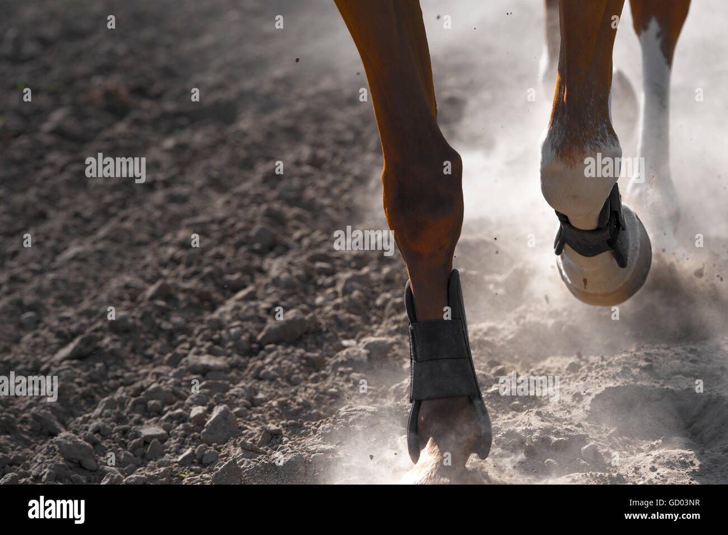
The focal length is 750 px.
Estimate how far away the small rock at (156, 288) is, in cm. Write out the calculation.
Opposite edges: (144, 293), (174, 293)
Real size ~ 14.0 cm
Apparent size = 174 - 144 = 30 px
Distance = focal length * real size / apparent size = 750 * 14.0 / 30 = 350.0 cm
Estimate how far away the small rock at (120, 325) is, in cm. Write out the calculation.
Opposite edges: (108, 324), (134, 324)
Real size ~ 11.2 cm
Apparent size = 134 - 108 = 26 px
Distance = focal length * real size / apparent size = 750 * 11.2 / 26 = 323.1 cm
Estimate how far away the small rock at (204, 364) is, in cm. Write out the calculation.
Opposite edges: (185, 365), (229, 364)
Real size ~ 17.6 cm
Apparent size = sqrt((229 - 185)**2 + (365 - 364)**2) = 44 px
Distance = focal length * real size / apparent size = 750 * 17.6 / 44 = 300.0 cm
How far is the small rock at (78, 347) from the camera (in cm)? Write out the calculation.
Opposite edges: (55, 362), (97, 336)
Real size ~ 20.9 cm
Apparent size = sqrt((97 - 55)**2 + (362 - 336)**2) = 49 px
Distance = focal length * real size / apparent size = 750 * 20.9 / 49 = 319.9 cm
